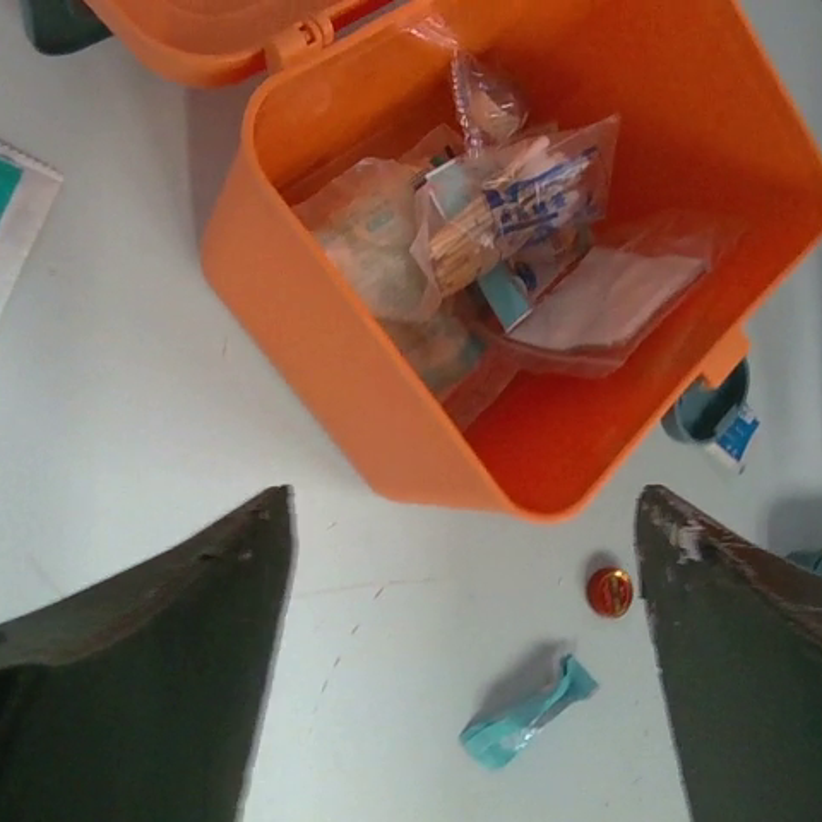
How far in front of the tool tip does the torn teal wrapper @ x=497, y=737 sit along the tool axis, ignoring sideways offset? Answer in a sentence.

To be level with the torn teal wrapper @ x=497, y=737, the gripper must still advance 2.5 centimeters.

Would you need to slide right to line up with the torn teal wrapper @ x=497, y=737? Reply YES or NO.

YES.

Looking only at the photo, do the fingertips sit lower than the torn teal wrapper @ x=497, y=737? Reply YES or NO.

NO.

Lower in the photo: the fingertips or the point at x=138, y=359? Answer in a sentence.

The fingertips are lower in the photo.

